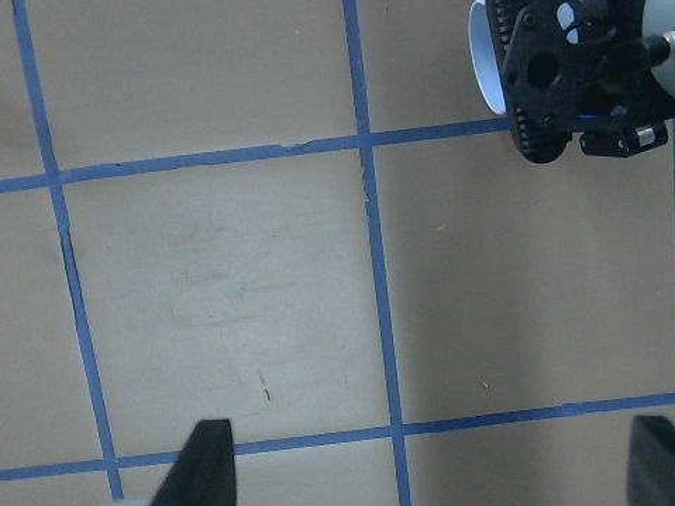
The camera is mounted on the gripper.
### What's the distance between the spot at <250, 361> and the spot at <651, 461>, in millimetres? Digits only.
435

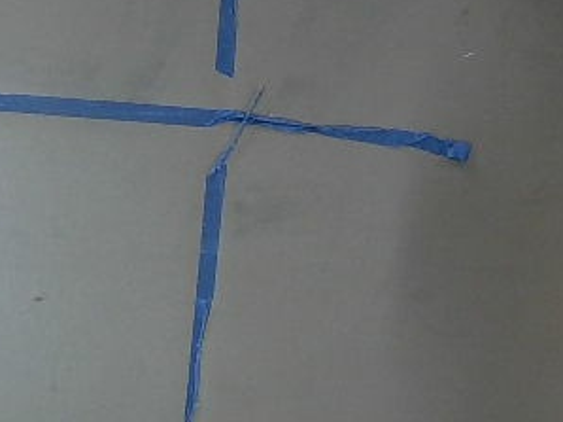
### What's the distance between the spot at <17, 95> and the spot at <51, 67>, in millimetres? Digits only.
24

